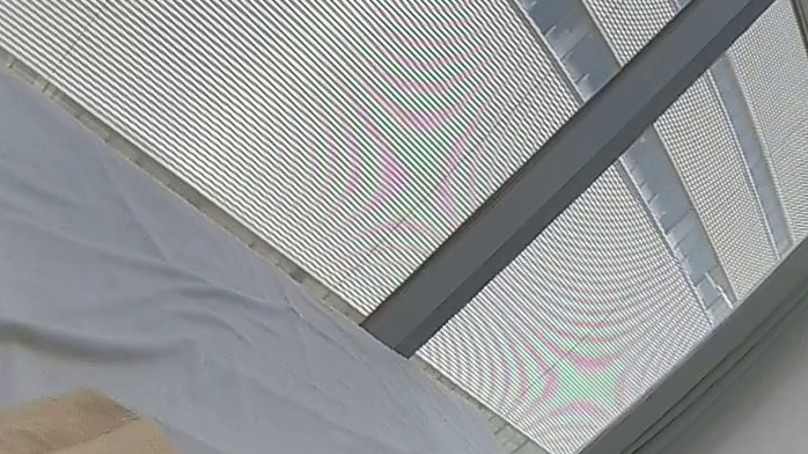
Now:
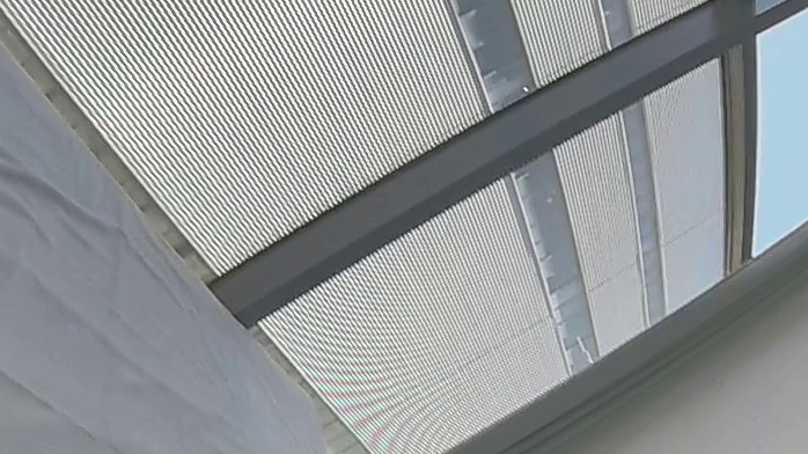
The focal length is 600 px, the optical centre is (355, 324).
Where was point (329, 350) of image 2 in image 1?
[485, 361]
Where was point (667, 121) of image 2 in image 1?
[751, 60]
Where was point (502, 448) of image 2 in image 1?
[663, 412]
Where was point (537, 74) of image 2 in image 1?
[619, 55]
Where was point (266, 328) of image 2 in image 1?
[424, 355]
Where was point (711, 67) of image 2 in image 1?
[781, 1]
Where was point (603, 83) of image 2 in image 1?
[684, 47]
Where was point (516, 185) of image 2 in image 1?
[625, 164]
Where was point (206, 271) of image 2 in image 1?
[357, 315]
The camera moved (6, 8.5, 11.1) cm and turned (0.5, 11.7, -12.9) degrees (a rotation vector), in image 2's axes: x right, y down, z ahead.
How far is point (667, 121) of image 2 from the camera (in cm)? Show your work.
Match in image 1: (751, 60)
Lens distortion: too large to triangulate
Depth ≈ 155.5 cm
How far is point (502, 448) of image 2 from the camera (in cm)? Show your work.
Match in image 1: (663, 412)
Lens distortion: too large to triangulate
Depth ≈ 197.4 cm
